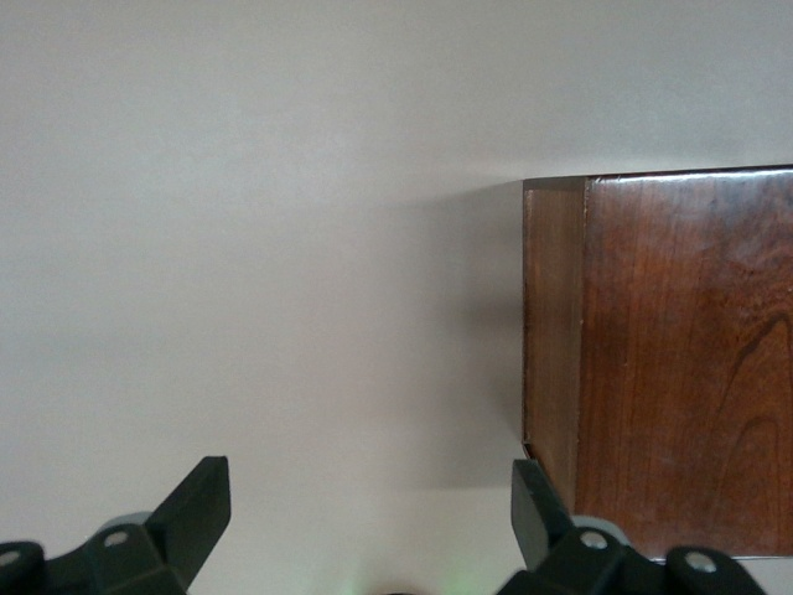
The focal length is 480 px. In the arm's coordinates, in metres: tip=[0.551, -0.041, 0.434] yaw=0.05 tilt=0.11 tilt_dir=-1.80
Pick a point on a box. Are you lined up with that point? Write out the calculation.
Box: pixel (682, 360)
Where the gripper would land: (403, 282)
Error right in the picture ≈ 0.233 m
Error up in the picture ≈ -0.035 m
Picture right, in the arm's axes = (cos(yaw), sin(yaw)) = (cos(0.05), sin(0.05)) = (0.999, 0.050)
Picture up, in the arm's axes = (-sin(yaw), cos(yaw)) = (-0.050, 0.999)
Move = error right * picture right + error up * picture up = 0.233 * (0.999, 0.050) + (-0.035) * (-0.050, 0.999) = (0.235, -0.023) m
Goal = tip + move = (0.551, -0.041) + (0.235, -0.023) = (0.786, -0.064) m
Distance to move = sqrt(0.235^2 + (-0.023)^2) = 0.236 m
Lined up (within 0.02 m)? 0.236 >= 0.02, so no
